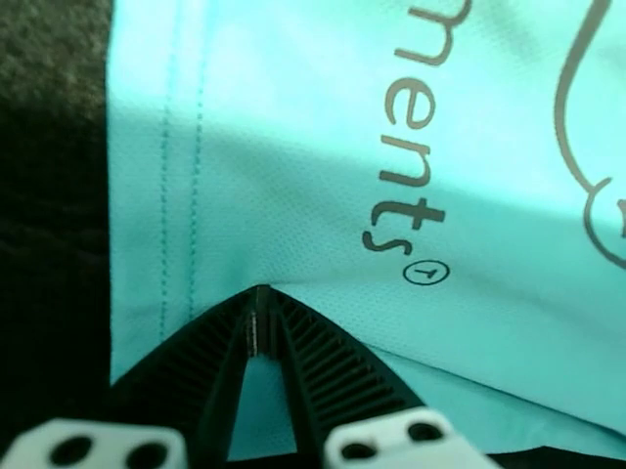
Pixel 334,175 is at a depth of 0.119 m.
Of pixel 139,330 and pixel 135,388, the shallower in depth is pixel 135,388.
Relative to pixel 327,422, pixel 614,60 is further back by 0.040 m.
The teal shirt @ 391,147 lies at roughly 0.120 m from the camera.
Pixel 313,102 lies at roughly 0.114 m from the camera.
Measured from the camera, pixel 43,312 is 0.129 m away.
